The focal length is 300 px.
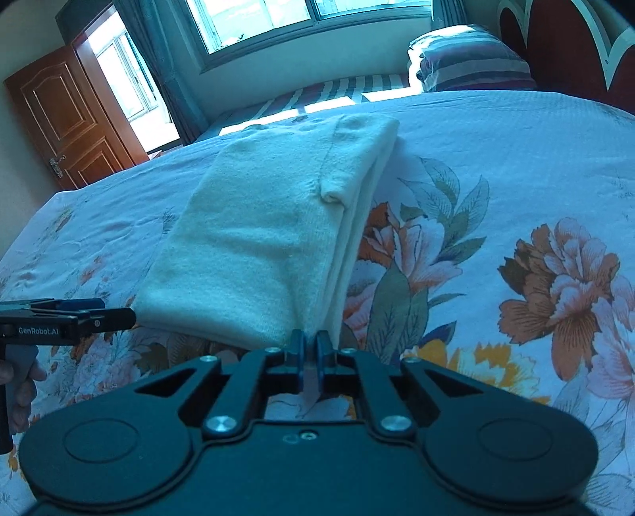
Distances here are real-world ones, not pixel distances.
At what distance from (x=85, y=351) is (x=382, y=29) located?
1.938m

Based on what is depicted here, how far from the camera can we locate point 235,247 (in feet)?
0.652

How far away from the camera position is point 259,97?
1.734 meters

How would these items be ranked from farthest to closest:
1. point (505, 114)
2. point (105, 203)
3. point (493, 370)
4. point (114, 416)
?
point (105, 203) → point (505, 114) → point (493, 370) → point (114, 416)

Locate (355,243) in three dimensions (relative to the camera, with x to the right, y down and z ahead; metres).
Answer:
(0.026, -0.017, 0.176)

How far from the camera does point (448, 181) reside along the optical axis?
0.732ft

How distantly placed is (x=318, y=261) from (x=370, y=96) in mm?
1375

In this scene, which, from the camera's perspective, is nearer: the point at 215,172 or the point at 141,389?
the point at 141,389

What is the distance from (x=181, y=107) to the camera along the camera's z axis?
5.569 ft

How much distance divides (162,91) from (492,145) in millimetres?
2178

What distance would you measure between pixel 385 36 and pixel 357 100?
0.615m

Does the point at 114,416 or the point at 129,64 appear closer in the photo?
the point at 114,416

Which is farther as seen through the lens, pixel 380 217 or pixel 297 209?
pixel 380 217

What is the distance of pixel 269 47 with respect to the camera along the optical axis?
146.4 cm

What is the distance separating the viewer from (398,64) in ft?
4.635

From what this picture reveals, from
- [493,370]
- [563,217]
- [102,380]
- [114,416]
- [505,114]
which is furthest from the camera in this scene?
[505,114]

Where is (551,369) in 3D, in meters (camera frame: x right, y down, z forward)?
(0.125, 0.051, 0.111)

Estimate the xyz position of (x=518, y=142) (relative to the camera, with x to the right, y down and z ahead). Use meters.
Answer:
(0.215, -0.134, 0.232)

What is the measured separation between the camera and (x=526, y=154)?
8.49 inches

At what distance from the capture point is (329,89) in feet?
4.867

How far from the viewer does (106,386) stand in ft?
0.625

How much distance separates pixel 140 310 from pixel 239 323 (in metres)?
0.096

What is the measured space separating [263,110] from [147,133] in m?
2.721
